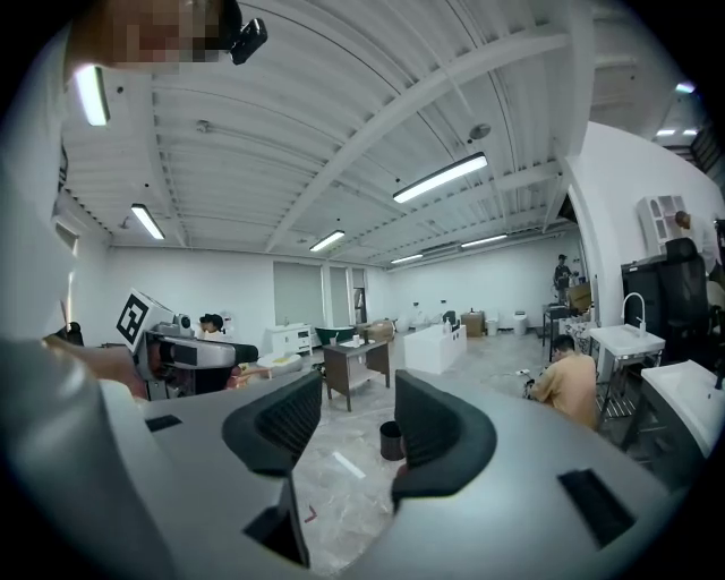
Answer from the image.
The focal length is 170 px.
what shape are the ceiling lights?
long, thin rectangles

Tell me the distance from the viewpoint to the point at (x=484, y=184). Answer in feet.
6.9 ft

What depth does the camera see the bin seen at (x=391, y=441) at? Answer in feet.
3.4 ft

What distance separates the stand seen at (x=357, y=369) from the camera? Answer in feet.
8.2 ft

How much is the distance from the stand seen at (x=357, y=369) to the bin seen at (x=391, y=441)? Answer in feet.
4.9 ft

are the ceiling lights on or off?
the ceiling lights are on.

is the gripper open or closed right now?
it's open, with a gap between the two jaws.

